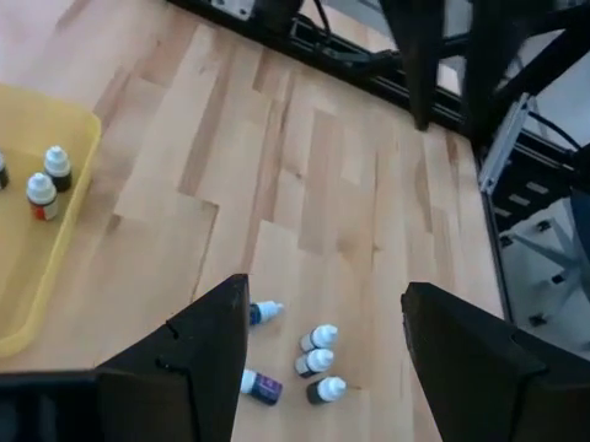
The range from the camera to the surface at (465, 319) is 79 mm.
The surface at (41, 350) has a depth from the camera of 276 mm.
The camera sees the surface at (412, 156) at a depth of 565 mm.
Of the two, the surface at (470, 408) and the surface at (111, 305), the one nearest the camera is the surface at (470, 408).
The actual distance between the surface at (111, 305) and the surface at (551, 243) is close to 2236 mm.
